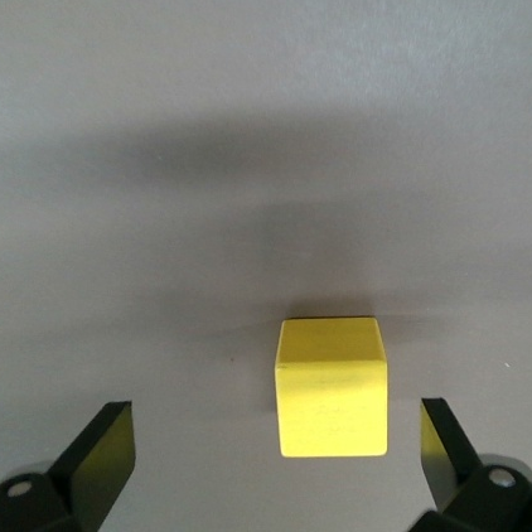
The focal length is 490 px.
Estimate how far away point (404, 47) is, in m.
0.22
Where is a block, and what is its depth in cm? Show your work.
Position in the image: (332, 386)
Opposite edges: (331, 318), (331, 456)
Size in pixels = 456 − 318 = 138 px
Real size ≈ 6.6 cm
Distance = focal length × real size / size in pixels = 490 × 6.6 / 138 = 23.4 cm
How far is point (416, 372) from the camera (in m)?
0.27
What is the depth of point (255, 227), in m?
0.25
